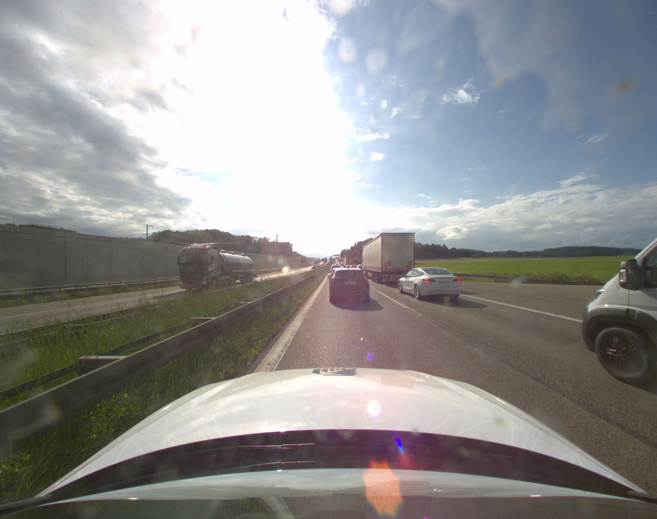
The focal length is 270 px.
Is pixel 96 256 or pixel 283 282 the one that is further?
pixel 96 256

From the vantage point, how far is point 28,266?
878 inches

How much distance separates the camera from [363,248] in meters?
33.9

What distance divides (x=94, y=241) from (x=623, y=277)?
123ft

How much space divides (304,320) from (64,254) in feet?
97.0

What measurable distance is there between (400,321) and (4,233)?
2988cm

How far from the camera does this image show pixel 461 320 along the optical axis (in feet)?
23.8

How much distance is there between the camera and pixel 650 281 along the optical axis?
3.17 metres

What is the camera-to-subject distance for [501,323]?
690cm

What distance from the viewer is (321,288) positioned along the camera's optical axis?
19.2 meters

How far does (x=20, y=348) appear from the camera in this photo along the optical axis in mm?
3532

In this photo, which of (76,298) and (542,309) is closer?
(542,309)

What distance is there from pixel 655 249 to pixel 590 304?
3.39 ft

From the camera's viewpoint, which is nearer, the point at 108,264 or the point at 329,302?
the point at 329,302

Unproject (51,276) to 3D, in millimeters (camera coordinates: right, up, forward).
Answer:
(-24234, -1469, 23982)

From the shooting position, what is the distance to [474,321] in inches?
282

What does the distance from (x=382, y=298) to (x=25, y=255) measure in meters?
28.6

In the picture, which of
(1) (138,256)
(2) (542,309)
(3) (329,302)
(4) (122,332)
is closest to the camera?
(4) (122,332)

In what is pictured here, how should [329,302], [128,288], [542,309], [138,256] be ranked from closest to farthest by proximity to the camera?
[542,309] < [329,302] < [128,288] < [138,256]

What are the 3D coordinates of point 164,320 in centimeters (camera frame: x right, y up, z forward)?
(-275, -101, 455)

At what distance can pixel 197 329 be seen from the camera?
12.2 ft

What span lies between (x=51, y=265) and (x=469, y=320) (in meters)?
32.8

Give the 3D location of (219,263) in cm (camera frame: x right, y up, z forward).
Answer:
(-933, -32, 2344)
